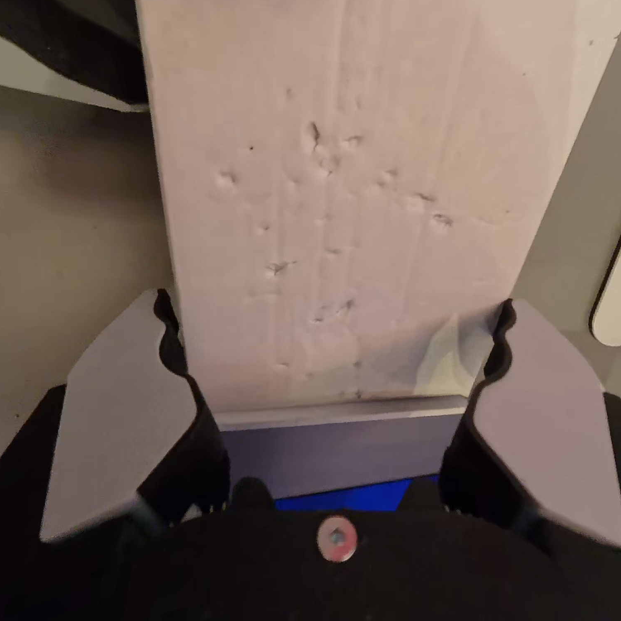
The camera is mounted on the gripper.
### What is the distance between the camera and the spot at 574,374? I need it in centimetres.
7.9

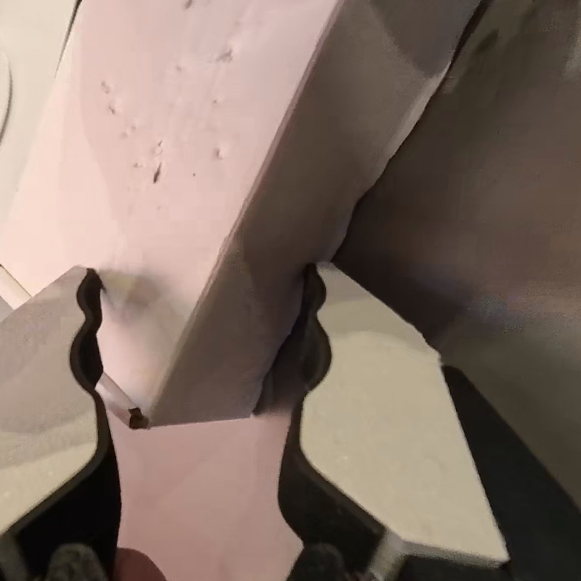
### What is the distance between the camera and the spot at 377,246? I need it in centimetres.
14.8

